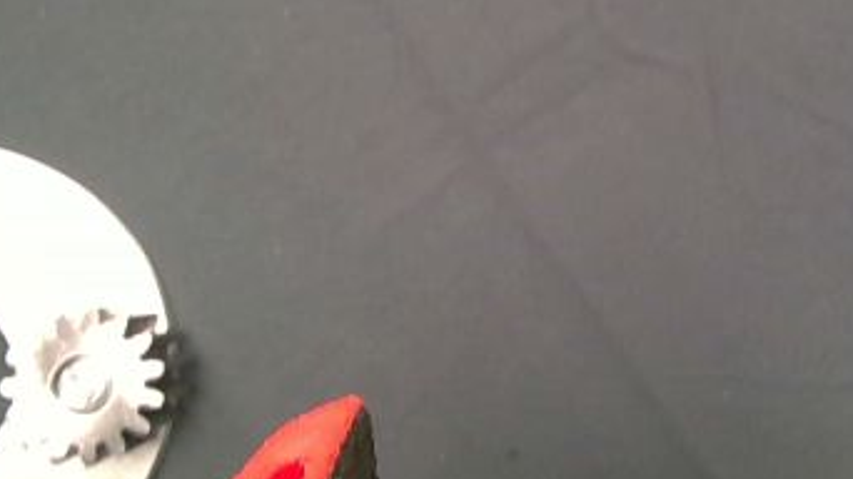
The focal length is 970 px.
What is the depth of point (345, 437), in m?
0.085
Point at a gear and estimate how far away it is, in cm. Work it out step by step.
Location: (78, 392)
Endpoints: (1, 387), (158, 387)
Size in the image = 158 − 1 = 157 px
Actual size ≈ 4.1 cm
Depth = focal length × actual size / size in the image = 970 × 4.1 / 157 = 25.3 cm
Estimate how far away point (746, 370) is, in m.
0.306
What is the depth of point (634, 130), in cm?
30.9
